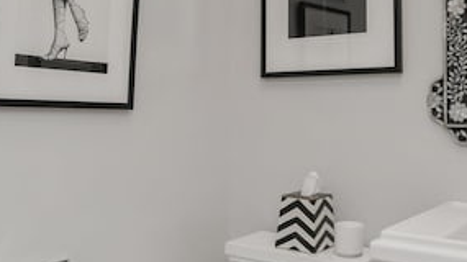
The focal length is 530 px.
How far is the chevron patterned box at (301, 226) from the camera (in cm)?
157.5
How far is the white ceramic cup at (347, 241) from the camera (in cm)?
153.5
